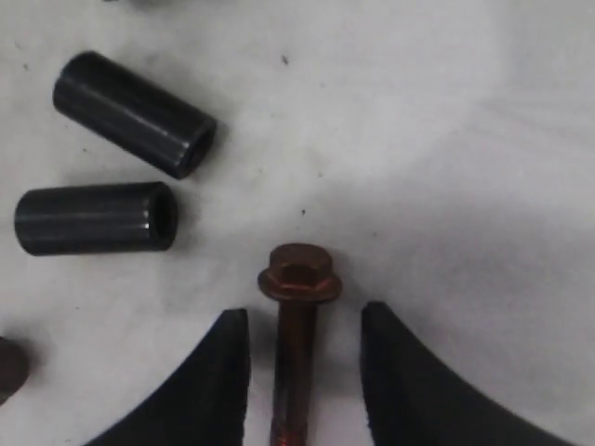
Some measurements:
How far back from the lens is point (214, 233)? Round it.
13 centimeters.
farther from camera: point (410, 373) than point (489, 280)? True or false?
False.
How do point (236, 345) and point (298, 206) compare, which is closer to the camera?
Point (236, 345).
